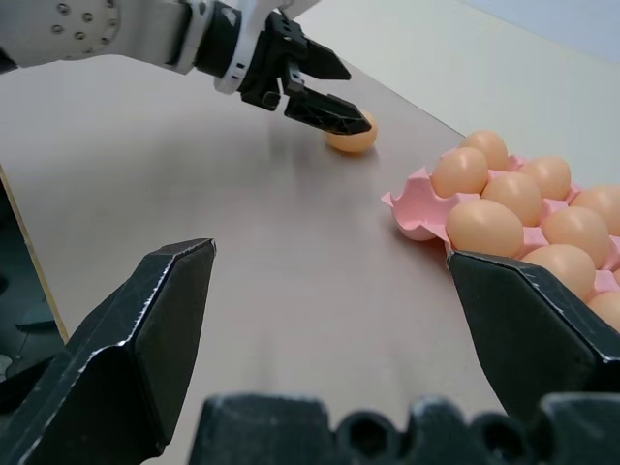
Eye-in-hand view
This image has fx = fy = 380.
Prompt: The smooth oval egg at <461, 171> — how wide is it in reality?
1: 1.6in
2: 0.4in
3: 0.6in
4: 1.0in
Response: 1

